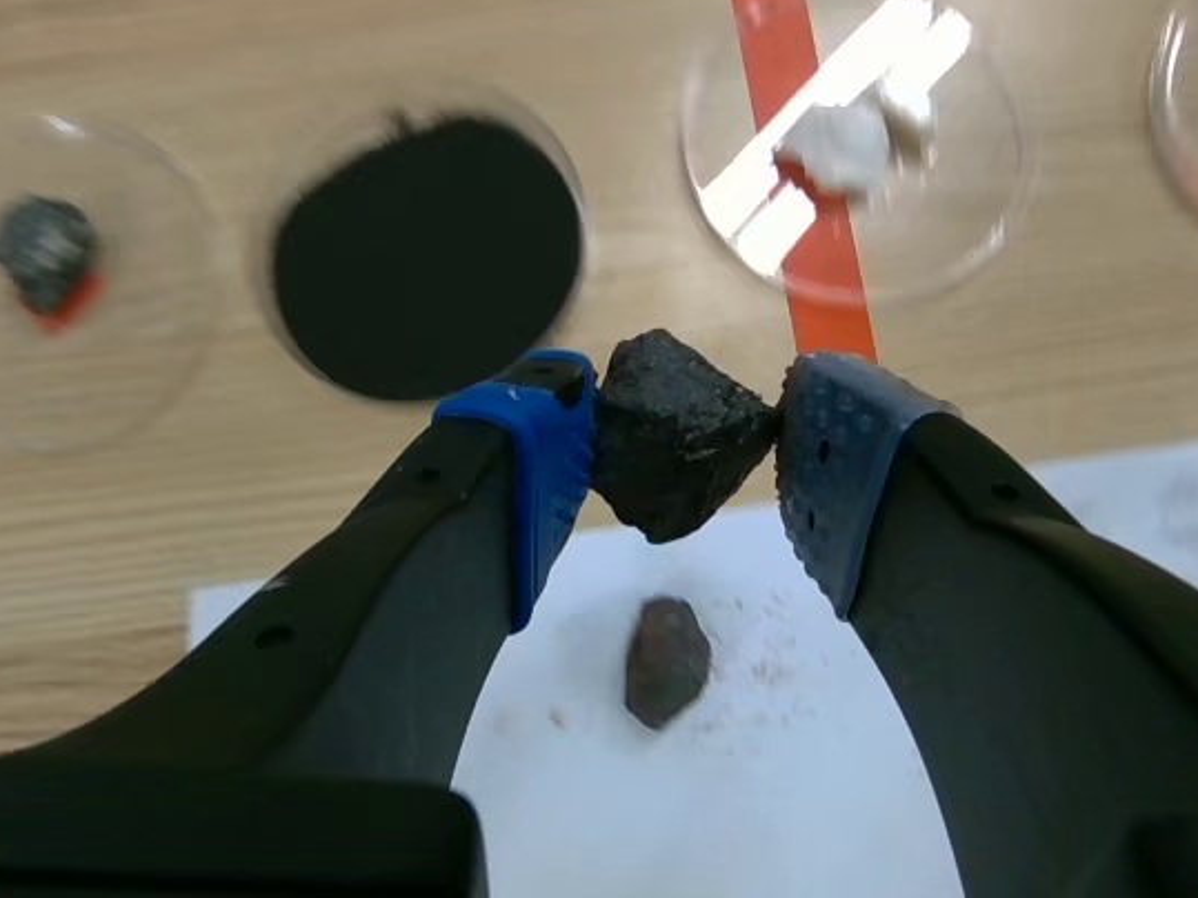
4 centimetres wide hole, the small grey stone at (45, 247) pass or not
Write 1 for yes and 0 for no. 1
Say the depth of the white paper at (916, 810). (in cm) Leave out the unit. 21
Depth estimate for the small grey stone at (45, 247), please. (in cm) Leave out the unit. 22
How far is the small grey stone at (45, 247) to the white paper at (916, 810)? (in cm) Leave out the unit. 25
